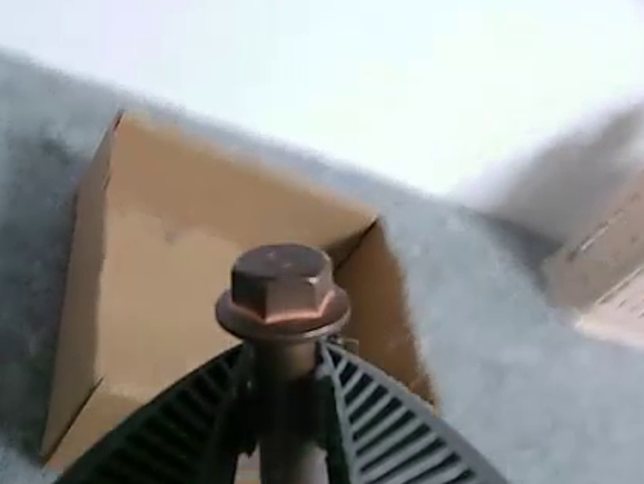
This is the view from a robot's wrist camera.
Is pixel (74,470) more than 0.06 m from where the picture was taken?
Yes
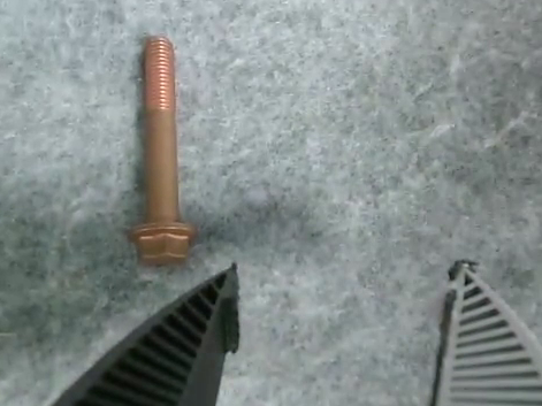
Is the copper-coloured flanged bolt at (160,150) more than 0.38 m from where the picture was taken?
No
